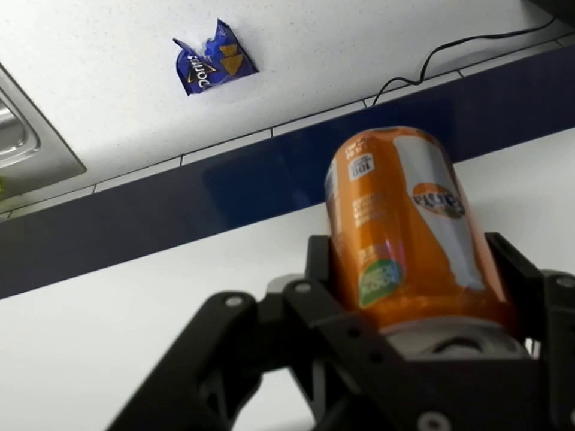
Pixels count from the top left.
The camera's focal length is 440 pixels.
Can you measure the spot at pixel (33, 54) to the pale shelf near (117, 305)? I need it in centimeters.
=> 72 cm
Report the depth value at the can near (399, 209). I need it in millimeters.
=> 139 mm
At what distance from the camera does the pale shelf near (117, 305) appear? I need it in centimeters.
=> 25 cm
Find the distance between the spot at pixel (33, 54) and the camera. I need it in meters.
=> 0.80 m
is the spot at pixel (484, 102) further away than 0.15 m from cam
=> yes
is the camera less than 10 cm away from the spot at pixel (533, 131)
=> no
